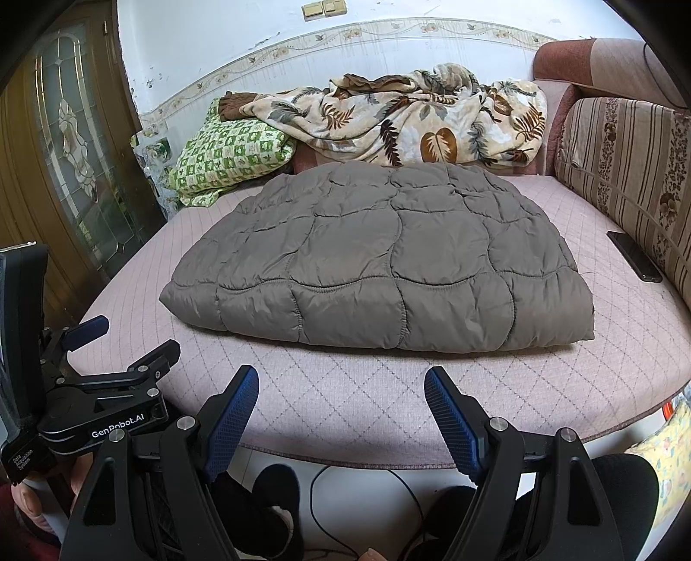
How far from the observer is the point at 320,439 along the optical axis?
234mm

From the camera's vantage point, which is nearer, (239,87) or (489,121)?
(489,121)

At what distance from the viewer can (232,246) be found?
32.1 centimetres

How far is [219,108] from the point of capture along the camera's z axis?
761 millimetres

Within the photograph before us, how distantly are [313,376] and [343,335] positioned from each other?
6.3cm

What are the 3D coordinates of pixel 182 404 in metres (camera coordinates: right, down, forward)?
(-0.204, 0.138, 0.279)

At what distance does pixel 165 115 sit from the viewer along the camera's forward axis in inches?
35.97

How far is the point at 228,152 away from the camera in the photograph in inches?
27.79

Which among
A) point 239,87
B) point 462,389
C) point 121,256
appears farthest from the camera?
point 121,256

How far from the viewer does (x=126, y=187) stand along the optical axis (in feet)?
2.953

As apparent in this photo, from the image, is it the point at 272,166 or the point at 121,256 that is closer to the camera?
the point at 272,166

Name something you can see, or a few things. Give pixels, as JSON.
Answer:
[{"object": "black phone", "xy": [635, 257]}]

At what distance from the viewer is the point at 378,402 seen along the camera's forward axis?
0.783 feet

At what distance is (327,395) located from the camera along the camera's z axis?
254mm

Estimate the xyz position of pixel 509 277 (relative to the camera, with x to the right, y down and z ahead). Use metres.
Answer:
(0.151, -0.018, 0.203)

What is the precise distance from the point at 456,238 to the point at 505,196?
157 millimetres

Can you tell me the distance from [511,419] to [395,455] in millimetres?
117

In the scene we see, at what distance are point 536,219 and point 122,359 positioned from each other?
25.92 inches
